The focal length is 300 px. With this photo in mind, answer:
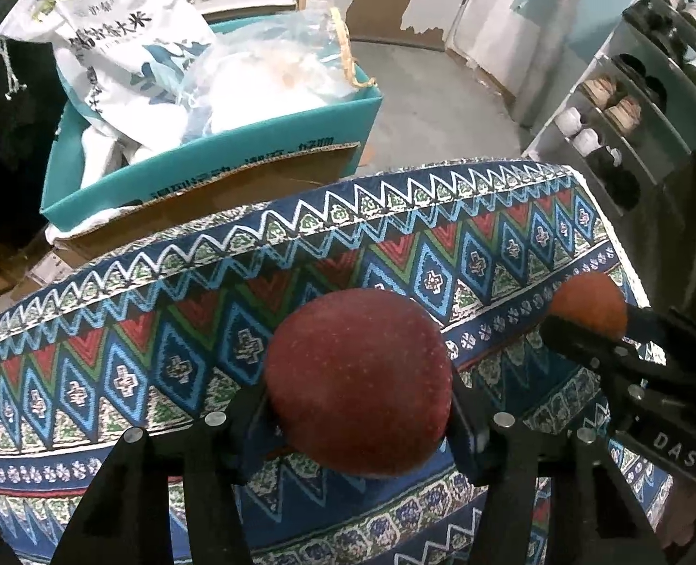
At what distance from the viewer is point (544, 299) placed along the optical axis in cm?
18.2

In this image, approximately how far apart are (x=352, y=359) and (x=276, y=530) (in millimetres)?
113

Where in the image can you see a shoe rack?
(650, 102)

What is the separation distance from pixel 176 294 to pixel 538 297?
0.225 meters

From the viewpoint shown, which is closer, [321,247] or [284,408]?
[284,408]

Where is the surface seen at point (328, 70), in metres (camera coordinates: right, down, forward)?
(-0.020, -0.199, 0.228)

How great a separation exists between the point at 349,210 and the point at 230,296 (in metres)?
0.076

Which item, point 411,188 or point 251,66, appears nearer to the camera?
point 411,188

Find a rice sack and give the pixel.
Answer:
(117, 49)

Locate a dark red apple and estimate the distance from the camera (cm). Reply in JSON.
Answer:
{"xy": [357, 381], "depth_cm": 7.7}

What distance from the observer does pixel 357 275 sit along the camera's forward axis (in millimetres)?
153

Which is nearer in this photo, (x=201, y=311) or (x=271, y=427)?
(x=271, y=427)

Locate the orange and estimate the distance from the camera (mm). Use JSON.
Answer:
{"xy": [587, 303], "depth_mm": 107}

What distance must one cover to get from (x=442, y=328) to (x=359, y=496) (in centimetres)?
10.3

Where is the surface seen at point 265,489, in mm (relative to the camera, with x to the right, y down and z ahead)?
(-41, 101, 116)

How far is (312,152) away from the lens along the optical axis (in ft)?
0.877

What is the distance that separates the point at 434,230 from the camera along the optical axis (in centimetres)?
17.0

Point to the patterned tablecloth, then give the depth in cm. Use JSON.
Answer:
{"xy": [166, 325], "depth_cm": 12.0}

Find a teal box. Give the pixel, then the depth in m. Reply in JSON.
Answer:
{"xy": [243, 151], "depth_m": 0.229}

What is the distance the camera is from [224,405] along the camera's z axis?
0.124m

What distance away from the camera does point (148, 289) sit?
12.0 cm

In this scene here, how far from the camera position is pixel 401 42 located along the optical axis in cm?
109.1

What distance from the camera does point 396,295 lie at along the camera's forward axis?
0.101m
